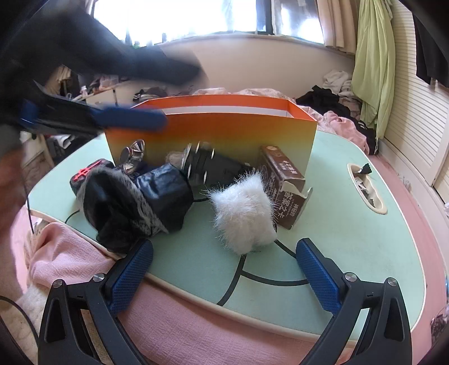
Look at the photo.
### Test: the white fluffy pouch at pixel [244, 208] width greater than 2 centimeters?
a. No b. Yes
b. Yes

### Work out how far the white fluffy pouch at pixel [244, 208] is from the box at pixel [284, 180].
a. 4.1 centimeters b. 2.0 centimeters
a. 4.1 centimeters

